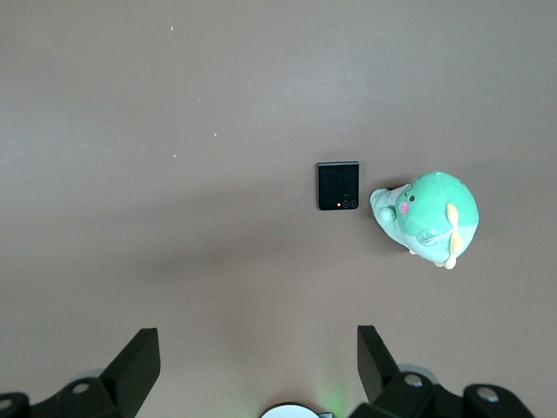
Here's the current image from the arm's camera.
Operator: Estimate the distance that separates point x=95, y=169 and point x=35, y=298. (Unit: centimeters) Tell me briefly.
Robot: Best guess: 29.1 cm.
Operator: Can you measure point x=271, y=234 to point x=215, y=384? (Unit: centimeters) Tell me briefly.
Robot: 34.4 cm or so.
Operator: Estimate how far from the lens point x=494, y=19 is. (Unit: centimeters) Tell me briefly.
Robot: About 52.5 cm.
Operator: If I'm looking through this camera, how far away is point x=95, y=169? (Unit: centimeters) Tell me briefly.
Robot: Somewhere near 59.1 cm.
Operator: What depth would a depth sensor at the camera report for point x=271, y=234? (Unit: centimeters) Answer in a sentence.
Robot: Point x=271, y=234 sits about 61.4 cm away.
